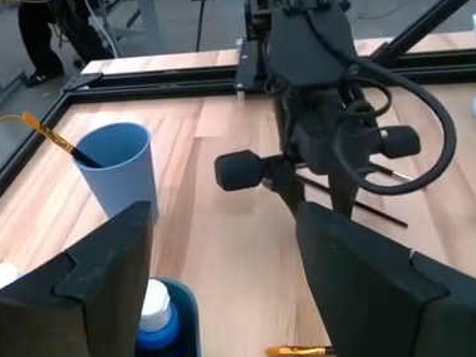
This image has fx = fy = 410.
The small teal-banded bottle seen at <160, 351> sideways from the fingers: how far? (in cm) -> left 3.1 cm
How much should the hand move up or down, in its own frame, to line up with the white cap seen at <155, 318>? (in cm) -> down 13.5 cm
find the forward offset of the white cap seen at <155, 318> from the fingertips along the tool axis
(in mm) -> 113 mm
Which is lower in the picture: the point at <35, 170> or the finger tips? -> the finger tips
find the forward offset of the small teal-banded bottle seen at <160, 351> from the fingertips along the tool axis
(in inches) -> 4.6 in
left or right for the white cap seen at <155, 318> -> left
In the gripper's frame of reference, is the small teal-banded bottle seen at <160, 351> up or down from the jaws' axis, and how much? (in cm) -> down 16.8 cm
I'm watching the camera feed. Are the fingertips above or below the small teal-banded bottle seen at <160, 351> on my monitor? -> above
